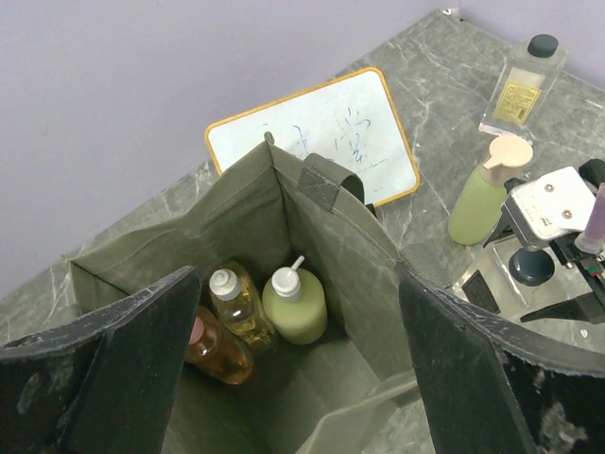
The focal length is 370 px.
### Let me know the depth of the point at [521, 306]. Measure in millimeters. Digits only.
348

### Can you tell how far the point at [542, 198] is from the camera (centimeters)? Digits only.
23.8

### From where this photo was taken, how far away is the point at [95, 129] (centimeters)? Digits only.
54.2

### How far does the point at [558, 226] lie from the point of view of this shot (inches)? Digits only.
9.1

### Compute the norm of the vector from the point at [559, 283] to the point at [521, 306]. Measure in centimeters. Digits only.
3.9

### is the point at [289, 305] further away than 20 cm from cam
Yep.

